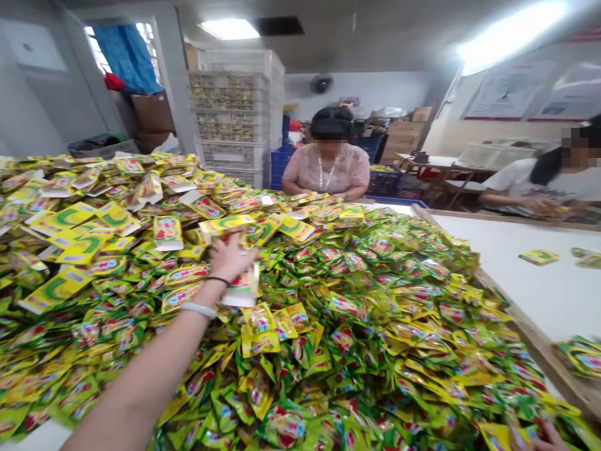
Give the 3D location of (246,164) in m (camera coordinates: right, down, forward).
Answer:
(-0.520, -0.766, 1.910)

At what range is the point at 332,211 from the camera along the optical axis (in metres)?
0.54

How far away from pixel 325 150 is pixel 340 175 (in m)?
0.19

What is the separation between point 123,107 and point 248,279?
3.30 m

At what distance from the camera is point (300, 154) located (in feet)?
3.83

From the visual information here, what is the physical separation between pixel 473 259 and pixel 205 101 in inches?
79.59

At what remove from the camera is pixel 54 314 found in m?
0.38

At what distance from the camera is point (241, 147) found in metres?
1.79

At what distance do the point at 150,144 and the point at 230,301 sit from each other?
3070 millimetres

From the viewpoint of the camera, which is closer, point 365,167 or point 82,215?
point 82,215

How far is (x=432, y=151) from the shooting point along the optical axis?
4480mm

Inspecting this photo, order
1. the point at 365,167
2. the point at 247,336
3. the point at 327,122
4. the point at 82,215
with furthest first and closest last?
the point at 365,167
the point at 327,122
the point at 82,215
the point at 247,336

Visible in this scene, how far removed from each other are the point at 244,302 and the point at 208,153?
6.338 ft

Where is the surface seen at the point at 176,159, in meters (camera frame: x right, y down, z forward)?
(-0.404, -0.286, 0.632)

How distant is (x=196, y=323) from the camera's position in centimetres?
30.3

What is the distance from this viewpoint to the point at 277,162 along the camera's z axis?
79.47 inches

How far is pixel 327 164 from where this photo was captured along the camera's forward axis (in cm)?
113.8

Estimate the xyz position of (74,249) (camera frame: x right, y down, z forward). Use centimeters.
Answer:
(-50.5, 7.2, 41.8)

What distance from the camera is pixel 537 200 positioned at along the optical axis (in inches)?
43.24

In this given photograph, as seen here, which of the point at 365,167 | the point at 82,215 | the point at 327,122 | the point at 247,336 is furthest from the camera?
the point at 365,167

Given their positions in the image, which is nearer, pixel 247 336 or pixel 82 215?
pixel 247 336

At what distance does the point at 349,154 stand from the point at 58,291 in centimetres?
123.4
